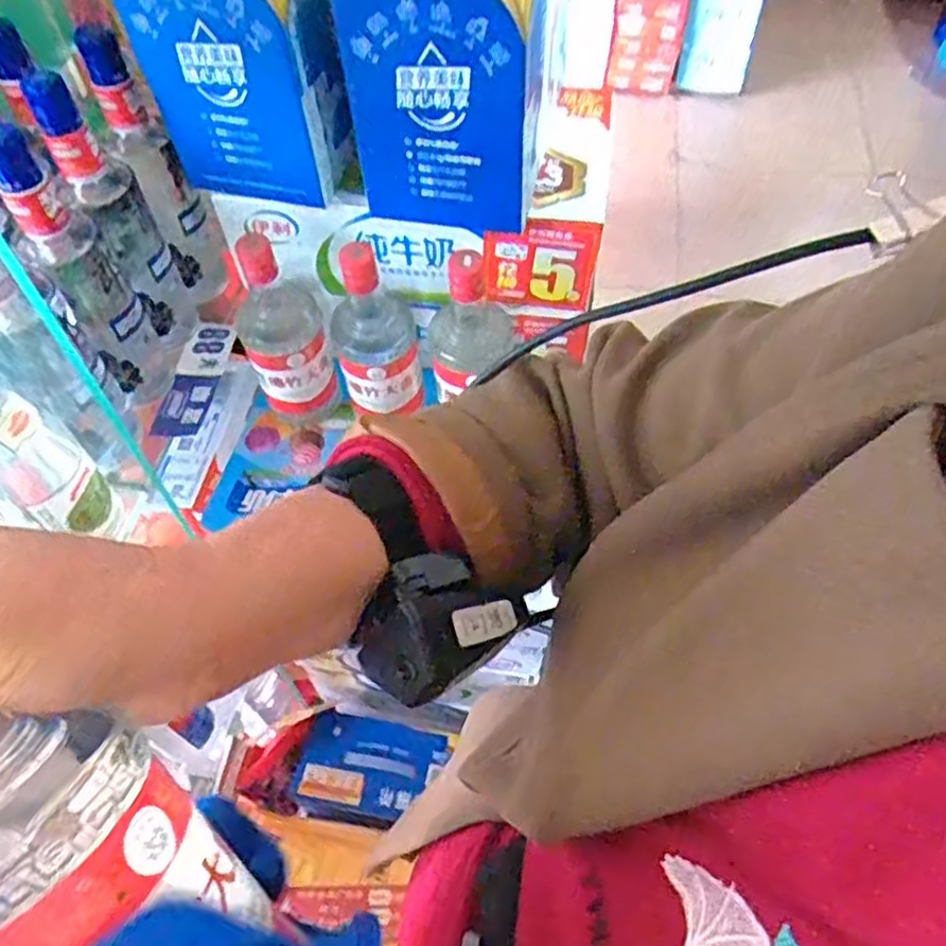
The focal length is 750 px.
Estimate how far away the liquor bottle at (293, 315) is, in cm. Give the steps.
Endpoints: (241, 235), (324, 415)
Physical span ~ 18.9 cm
Span in the image = sqrt((324 - 241)**2 + (415 - 235)**2) = 198 px
Depth = focal length * physical span / span in the image = 750 * 18.9 / 198 = 71.6 cm
